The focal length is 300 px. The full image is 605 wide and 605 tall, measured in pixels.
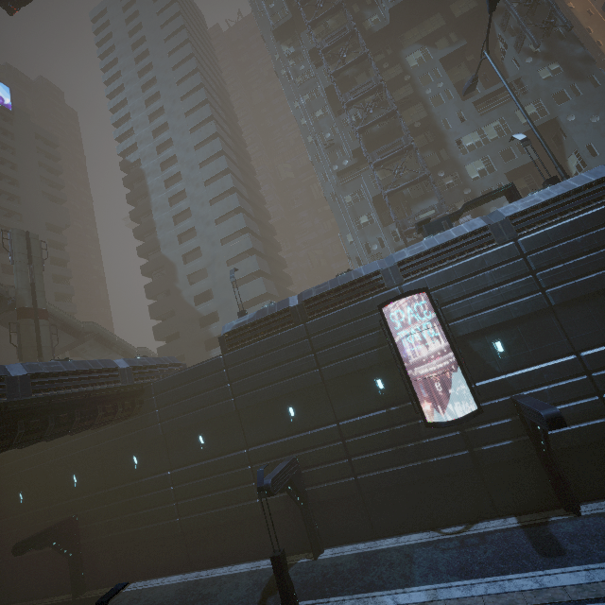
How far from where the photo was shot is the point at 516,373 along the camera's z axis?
1453 centimetres

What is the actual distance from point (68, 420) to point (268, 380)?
437 inches

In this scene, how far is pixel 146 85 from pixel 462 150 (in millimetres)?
47986

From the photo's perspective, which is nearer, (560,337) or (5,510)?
(560,337)

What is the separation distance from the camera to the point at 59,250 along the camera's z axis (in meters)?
47.6

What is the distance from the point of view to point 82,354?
35812 mm

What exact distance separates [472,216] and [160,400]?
103ft

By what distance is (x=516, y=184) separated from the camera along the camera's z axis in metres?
29.9

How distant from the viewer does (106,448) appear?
2198cm

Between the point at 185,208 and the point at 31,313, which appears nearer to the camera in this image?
the point at 31,313

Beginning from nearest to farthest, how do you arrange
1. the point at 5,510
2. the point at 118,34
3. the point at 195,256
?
the point at 5,510 → the point at 195,256 → the point at 118,34

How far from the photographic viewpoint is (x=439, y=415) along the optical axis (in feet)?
50.5

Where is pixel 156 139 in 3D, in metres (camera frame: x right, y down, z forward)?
(-21.59, -24.11, 44.72)

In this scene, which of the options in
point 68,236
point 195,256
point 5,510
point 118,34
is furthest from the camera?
point 68,236

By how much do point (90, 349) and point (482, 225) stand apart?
1596 inches

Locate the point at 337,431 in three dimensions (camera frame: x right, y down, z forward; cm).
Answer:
(192, 719, 1686)

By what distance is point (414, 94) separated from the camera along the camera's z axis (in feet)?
108

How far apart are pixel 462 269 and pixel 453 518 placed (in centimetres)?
1234

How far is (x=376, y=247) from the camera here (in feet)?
105

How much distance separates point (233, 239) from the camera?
3844cm

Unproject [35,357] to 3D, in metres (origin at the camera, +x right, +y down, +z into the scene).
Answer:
(-22.75, 4.71, 25.77)

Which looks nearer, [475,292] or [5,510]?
[475,292]

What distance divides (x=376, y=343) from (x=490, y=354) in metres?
5.54
